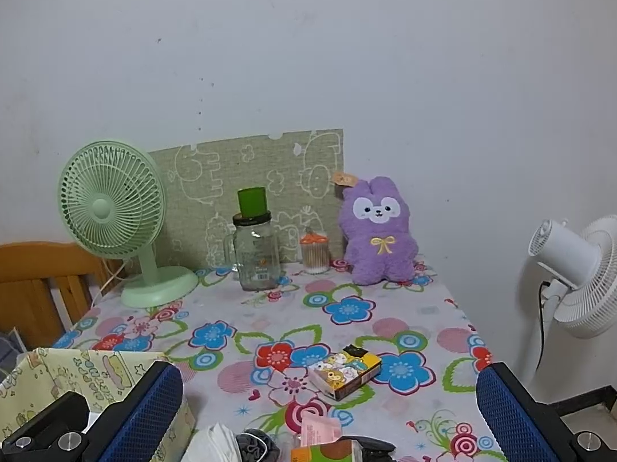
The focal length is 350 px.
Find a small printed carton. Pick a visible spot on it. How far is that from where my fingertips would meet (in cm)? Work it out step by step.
Where the fingertips would meet: pixel (332, 361), depth ≈ 12.9 cm
Small printed carton: pixel (345, 370), depth ≈ 38.6 cm
Ahead = object depth - fingertip depth = 38.6 - 12.9 = 25.7 cm
Right of the fingertips ≈ 1.8 cm
Down from the fingertips ≈ 8.3 cm
Straight-line distance = √(ahead² + right² + down²) = √(25.7² + 1.8² + 8.3²) = 27.1 cm
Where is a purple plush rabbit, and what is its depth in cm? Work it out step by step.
Location: (379, 233)
Edges: (344, 237), (409, 227)
Size in pixels = √((409 - 344)² + (237 - 227)²) = 66 px
Real size ≈ 12.5 cm
Distance = focal length · real size / size in pixels = 350 · 12.5 / 66 = 66.3 cm
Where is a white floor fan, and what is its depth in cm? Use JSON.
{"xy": [590, 273], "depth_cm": 59.9}
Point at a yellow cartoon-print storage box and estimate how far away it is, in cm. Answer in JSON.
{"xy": [64, 376], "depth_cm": 30.8}
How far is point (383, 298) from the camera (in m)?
0.595
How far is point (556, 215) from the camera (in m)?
0.765
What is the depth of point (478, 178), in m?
0.733
